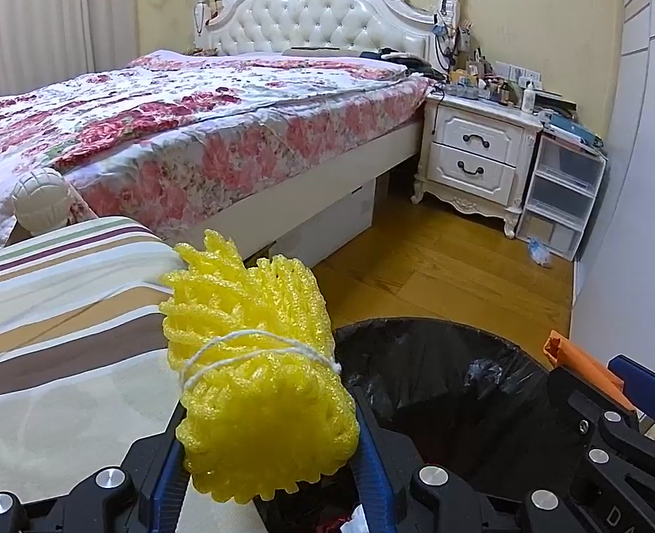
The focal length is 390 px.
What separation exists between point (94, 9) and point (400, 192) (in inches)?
104.73

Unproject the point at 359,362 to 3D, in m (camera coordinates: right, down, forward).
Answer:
(0.028, 0.081, 0.326)

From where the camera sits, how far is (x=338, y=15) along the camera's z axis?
1.95 metres

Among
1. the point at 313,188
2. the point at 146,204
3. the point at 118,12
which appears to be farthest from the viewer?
the point at 118,12

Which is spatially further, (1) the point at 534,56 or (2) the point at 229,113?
(1) the point at 534,56

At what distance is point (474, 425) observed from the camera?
12.36 inches

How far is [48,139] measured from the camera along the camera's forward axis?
59.0 cm

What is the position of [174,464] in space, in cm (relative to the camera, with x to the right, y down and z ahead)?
(-3.4, 4.6, 7.6)

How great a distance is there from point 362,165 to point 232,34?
5.902ft

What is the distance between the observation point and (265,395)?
0.08 metres

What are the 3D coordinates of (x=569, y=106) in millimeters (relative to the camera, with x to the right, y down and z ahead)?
(1230, -816, 1548)

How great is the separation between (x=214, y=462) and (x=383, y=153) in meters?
1.51

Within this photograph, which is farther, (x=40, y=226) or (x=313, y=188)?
(x=313, y=188)

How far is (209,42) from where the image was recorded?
2480 mm

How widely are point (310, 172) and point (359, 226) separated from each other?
0.53 metres

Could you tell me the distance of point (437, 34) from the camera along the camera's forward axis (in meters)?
1.73

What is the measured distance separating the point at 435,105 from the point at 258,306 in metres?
1.76

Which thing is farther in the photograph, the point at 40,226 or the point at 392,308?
the point at 392,308

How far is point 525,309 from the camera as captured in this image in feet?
4.21

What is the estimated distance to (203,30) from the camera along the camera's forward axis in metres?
2.47

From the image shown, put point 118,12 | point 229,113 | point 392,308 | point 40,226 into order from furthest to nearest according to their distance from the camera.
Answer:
1. point 118,12
2. point 392,308
3. point 229,113
4. point 40,226

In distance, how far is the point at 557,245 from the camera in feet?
5.29

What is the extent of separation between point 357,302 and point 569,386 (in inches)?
44.11
